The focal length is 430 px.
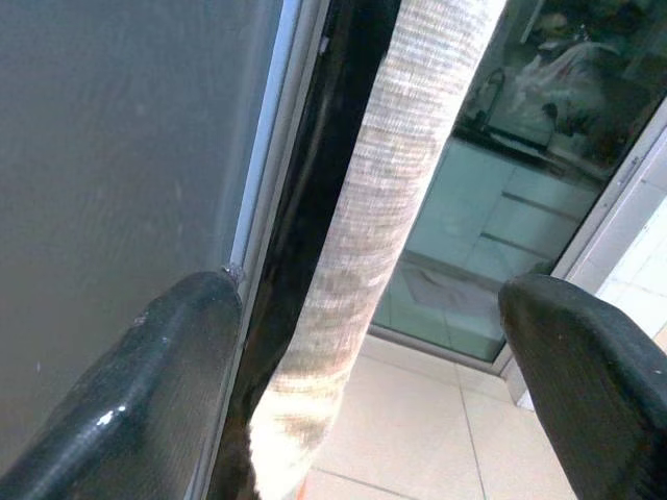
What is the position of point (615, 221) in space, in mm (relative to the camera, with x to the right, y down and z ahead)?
(660, -85, 1020)

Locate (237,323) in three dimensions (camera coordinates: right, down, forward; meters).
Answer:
(-0.025, 0.017, 0.105)

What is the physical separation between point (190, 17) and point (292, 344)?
8.2 centimetres

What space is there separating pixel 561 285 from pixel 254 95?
0.077 meters

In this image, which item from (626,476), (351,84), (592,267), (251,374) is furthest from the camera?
(592,267)

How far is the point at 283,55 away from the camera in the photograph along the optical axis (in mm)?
88

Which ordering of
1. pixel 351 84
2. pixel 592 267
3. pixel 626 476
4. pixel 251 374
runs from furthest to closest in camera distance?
pixel 592 267, pixel 251 374, pixel 351 84, pixel 626 476

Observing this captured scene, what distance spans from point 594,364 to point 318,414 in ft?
0.304

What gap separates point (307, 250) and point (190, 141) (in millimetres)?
39

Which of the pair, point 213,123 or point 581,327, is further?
point 213,123

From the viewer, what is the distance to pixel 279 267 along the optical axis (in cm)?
10.5

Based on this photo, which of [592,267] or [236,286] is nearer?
[236,286]

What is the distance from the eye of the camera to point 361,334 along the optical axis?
132 mm

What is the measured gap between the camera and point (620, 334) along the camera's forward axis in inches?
2.67

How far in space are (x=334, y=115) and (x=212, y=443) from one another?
0.343ft

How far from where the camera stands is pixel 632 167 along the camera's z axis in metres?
0.984

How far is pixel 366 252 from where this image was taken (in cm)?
10.9

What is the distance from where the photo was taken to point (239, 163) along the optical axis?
0.103 metres

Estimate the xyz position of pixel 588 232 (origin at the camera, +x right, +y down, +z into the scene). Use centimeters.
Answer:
(62.7, -6.0, 107.5)

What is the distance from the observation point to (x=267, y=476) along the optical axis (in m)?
0.137

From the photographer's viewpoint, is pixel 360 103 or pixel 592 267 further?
pixel 592 267

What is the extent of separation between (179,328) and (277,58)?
58 millimetres

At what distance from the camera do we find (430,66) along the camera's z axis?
89mm
